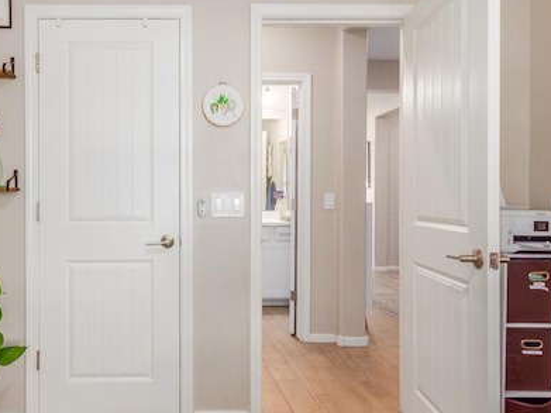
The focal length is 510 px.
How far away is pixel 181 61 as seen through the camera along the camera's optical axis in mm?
2585

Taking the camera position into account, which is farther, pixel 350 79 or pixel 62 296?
pixel 350 79

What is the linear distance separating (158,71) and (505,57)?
1778mm

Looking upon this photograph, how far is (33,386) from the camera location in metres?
2.48

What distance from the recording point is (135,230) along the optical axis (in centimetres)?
257

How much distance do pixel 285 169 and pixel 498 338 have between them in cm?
458

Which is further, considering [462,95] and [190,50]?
[190,50]

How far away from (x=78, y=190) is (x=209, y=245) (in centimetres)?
73

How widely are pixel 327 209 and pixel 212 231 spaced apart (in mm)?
1765

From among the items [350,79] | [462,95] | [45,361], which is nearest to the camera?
[462,95]

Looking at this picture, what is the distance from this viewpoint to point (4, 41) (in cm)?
244

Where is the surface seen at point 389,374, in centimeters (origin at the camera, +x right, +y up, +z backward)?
(75, -112, -357)

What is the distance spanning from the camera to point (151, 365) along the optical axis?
2.59 meters

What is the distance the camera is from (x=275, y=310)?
213 inches

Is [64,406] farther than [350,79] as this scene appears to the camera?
No

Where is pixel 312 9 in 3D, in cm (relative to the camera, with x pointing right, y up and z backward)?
(18, 101, -268)

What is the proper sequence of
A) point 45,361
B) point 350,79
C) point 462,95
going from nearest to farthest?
point 462,95, point 45,361, point 350,79

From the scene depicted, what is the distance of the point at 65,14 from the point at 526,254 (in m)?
2.34

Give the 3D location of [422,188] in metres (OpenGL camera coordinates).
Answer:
(0.67, 0.09, -2.53)

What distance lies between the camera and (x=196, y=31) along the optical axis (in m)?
2.60

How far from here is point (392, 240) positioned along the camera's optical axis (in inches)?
325

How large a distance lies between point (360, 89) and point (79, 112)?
7.79ft

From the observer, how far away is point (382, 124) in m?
8.31
